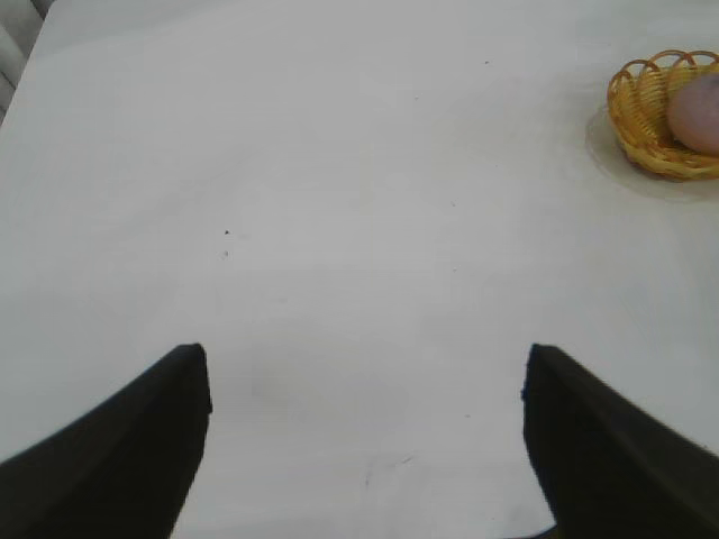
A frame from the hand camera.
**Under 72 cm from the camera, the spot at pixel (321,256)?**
Yes.

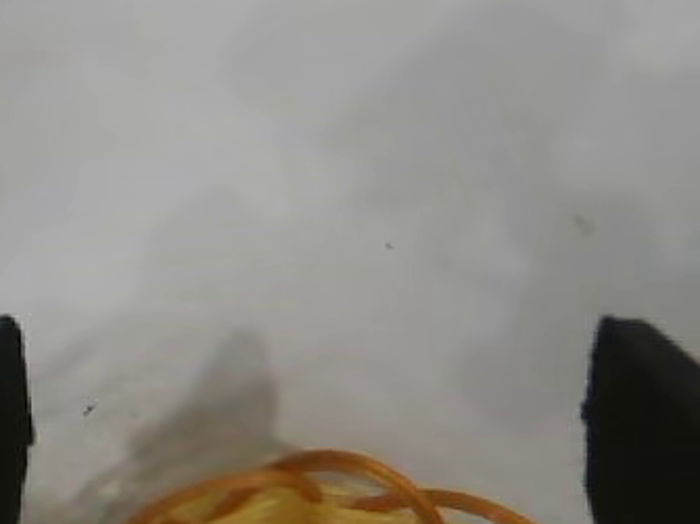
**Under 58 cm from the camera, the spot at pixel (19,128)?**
Yes.

